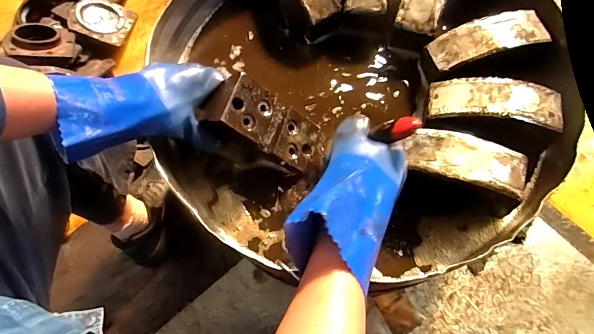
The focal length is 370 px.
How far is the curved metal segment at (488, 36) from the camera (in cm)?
48.8
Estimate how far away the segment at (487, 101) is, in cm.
45.5
